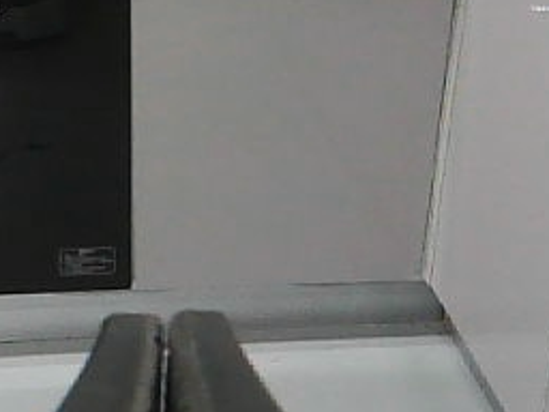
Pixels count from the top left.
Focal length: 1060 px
**Question:** I want to know how far the spot at pixel column 494, row 395 is from the camera.
**Answer:** 1.51 m

**Question:** What's the 3D distance the spot at pixel column 384, row 286 to the spot at pixel column 236, row 142?
**Answer:** 0.37 m

**Question:** Work out which of the spot at pixel column 116, row 172 and the spot at pixel column 515, row 93 is closer to the camera.
**Answer:** the spot at pixel column 515, row 93

**Question:** How far off is the spot at pixel column 384, row 286 from whoever took this picture?
**Answer:** 1.76 m

**Question:** How far is the spot at pixel column 479, row 393 to the spot at pixel column 494, row 395?
**Answer:** 0.15 m

**Question:** How much distance separates the camera from the spot at pixel column 236, row 142?
**Answer:** 1.58 m

